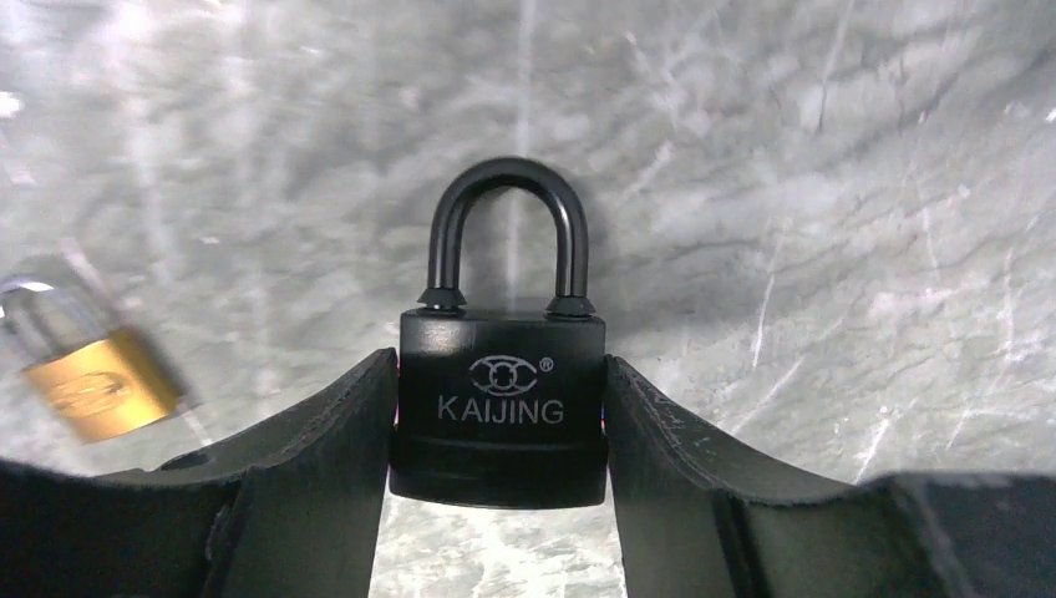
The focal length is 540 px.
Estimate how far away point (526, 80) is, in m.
0.135
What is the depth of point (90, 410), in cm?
17.3
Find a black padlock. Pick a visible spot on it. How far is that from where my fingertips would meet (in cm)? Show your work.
Where the fingertips would meet: at (504, 365), depth ≈ 14.9 cm
Black padlock: at (502, 399), depth ≈ 13.3 cm
Ahead = object depth - fingertip depth = 13.3 - 14.9 = -1.6 cm
Right of the fingertips ≈ 0.0 cm
Down from the fingertips ≈ 0.7 cm
Distance = √(ahead² + right² + down²) = √((-1.6)² + 0.0² + 0.7²) = 1.7 cm
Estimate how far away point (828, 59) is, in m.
0.130
